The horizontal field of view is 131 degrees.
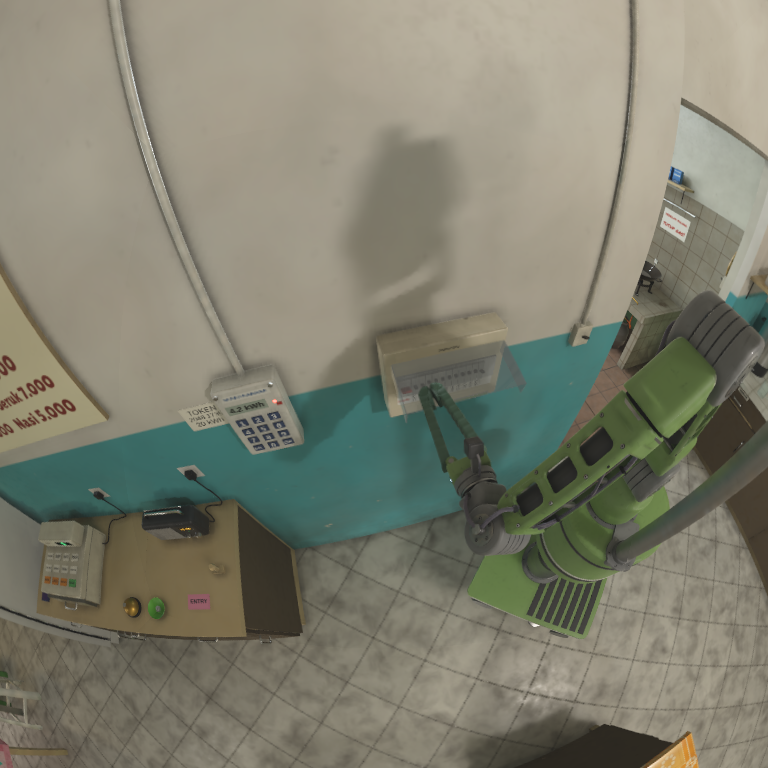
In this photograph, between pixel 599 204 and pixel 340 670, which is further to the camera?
pixel 340 670

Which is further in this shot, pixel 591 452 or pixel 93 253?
pixel 93 253

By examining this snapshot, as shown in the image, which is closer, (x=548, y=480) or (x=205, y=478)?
(x=548, y=480)

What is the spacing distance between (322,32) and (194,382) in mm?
806

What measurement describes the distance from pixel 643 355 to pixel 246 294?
3.20 m

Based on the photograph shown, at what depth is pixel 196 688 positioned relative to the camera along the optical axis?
1166 mm

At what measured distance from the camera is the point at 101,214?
41.6 centimetres

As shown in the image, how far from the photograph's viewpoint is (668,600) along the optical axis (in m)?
1.23

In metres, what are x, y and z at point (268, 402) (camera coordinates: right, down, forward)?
(-0.284, 0.045, 0.795)

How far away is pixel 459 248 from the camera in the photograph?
26.63 inches

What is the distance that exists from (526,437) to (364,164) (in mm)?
1284

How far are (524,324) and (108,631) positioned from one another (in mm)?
2829

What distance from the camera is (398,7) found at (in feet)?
0.97

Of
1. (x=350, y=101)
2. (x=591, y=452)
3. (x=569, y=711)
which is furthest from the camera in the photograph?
(x=569, y=711)

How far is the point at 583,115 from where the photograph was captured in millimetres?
467

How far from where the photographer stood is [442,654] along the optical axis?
4.389 feet

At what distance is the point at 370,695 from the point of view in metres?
1.21

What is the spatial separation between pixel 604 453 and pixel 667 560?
2180mm

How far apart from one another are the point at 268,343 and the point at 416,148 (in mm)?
522

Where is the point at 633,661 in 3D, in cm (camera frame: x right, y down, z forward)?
(141.2, 157.1, 105.7)

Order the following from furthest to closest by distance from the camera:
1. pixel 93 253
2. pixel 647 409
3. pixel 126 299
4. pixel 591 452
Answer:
pixel 126 299 > pixel 93 253 > pixel 591 452 > pixel 647 409

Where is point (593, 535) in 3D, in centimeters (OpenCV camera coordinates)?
(50.3, 36.4, 64.4)

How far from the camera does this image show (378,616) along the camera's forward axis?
1.51 m
